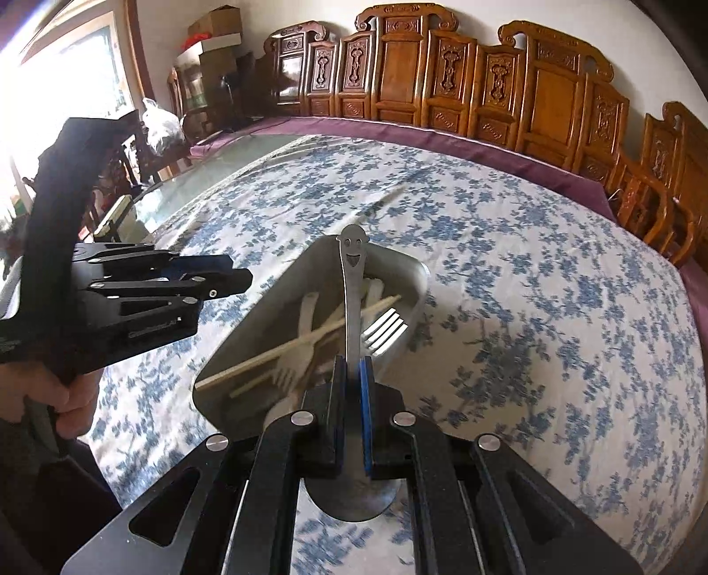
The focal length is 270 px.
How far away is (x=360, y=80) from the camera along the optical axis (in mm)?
1030

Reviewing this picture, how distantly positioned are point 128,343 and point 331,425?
0.09 meters

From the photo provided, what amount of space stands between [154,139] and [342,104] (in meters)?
1.19

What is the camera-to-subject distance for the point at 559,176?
2.319 feet

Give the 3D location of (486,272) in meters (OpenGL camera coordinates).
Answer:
(0.158, 0.031, -0.295)

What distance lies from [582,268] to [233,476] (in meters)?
0.44

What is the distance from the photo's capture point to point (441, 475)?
55 millimetres

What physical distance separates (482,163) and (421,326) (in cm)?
76.8

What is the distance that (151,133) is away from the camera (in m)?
1.13

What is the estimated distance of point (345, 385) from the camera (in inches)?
4.00

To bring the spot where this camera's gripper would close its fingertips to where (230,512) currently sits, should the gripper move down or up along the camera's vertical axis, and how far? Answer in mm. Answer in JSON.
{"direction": "down", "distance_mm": 21}

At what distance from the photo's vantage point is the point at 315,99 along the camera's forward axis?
1.21m

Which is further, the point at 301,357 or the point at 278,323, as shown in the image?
the point at 278,323

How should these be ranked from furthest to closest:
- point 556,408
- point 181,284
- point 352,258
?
point 556,408, point 352,258, point 181,284

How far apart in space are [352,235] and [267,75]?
1853 millimetres

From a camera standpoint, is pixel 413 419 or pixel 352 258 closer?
pixel 413 419

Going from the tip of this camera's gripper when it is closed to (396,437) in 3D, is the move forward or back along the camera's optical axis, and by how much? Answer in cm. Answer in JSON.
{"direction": "back", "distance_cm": 5.4}

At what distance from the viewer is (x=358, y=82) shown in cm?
104.5

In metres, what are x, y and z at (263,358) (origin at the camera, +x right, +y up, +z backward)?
(-0.072, -0.049, -0.208)

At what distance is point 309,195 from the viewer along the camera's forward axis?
42.8 centimetres

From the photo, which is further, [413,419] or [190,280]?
[190,280]

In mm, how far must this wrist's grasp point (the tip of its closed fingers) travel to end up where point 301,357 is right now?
94

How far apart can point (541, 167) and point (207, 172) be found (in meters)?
1.10

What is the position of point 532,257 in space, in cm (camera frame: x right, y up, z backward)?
(24.3, 5.5, -30.6)

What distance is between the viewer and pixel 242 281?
17.8 cm

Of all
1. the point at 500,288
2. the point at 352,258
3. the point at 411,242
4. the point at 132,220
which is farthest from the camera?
the point at 132,220

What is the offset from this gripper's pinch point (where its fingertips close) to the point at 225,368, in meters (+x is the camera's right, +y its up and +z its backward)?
(-0.107, -0.022, -0.075)
